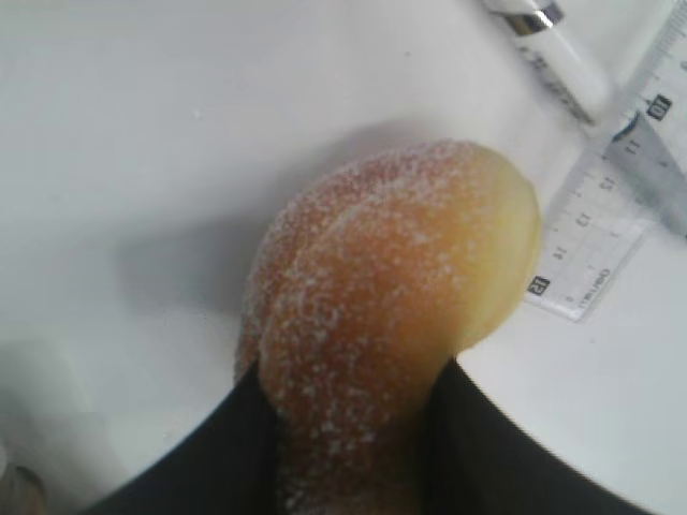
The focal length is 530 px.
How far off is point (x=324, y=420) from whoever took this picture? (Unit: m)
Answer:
~0.086 m.
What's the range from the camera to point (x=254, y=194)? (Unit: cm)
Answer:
~12.8 cm.
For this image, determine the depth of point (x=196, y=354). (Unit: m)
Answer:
~0.145 m.
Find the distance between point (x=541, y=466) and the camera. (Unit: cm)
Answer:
~7.2 cm.
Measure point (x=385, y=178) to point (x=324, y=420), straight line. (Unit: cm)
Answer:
~4.8 cm.
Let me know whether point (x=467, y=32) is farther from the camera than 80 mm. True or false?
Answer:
True.
